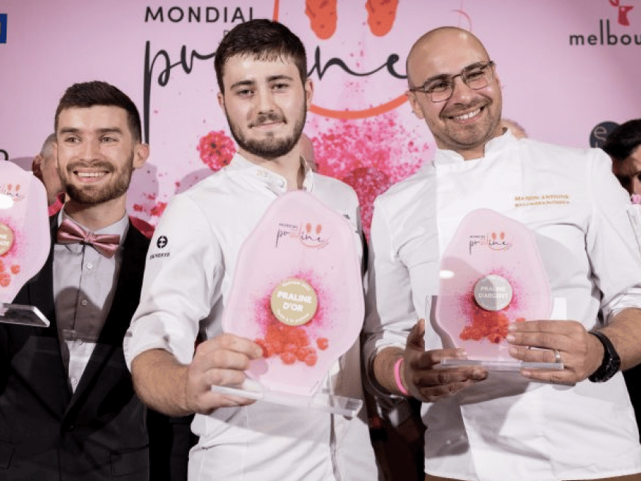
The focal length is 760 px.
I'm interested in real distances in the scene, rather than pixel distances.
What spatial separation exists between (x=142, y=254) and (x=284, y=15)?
1.09 meters

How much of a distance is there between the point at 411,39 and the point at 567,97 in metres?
0.62

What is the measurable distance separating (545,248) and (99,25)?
74.2 inches

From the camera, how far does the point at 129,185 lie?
264 centimetres

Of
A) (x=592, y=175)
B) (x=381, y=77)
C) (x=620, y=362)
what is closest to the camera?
(x=620, y=362)

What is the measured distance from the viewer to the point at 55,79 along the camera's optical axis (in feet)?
9.21

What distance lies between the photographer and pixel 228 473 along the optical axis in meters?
1.77

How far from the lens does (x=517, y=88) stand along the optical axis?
9.30 feet

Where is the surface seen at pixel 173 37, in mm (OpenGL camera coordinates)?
(-551, 757, -2825)

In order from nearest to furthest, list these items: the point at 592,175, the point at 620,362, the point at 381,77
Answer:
the point at 620,362 < the point at 592,175 < the point at 381,77

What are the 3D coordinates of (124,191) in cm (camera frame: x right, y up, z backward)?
(-62, 15, -239)

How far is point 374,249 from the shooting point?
2.02 m

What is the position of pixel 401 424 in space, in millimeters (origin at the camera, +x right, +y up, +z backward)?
(254, -581, -2391)

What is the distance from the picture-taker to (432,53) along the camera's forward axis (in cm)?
203

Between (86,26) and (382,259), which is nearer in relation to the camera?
(382,259)

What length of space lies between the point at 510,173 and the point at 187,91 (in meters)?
1.37

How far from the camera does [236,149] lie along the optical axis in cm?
278

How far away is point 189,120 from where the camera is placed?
280 centimetres

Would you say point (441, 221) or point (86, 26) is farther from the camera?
point (86, 26)

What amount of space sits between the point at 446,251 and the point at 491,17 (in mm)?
1518

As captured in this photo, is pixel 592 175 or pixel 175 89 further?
pixel 175 89

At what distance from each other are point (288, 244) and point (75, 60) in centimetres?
172

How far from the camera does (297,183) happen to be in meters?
2.04
